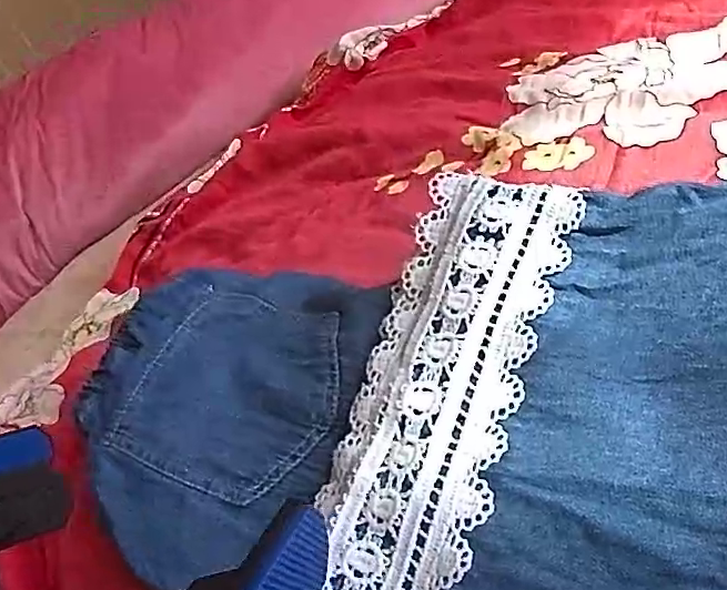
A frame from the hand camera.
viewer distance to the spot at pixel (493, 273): 9.6 inches
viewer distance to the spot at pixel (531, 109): 16.8 inches
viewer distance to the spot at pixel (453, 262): 10.0 inches
